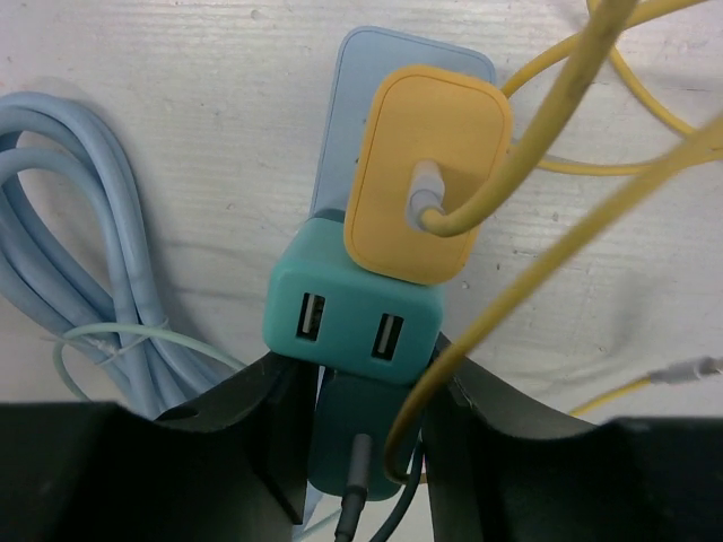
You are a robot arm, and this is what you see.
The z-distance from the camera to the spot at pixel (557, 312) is 17 cm.
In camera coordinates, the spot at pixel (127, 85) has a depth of 16 cm.
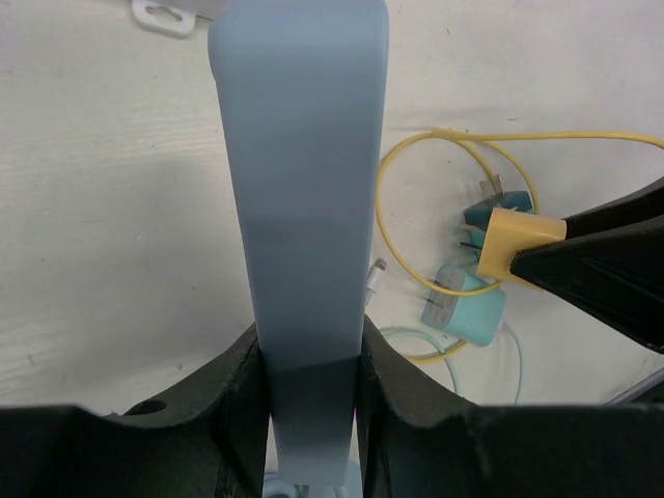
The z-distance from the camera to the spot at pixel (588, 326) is 37 cm.
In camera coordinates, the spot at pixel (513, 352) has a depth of 32 cm.
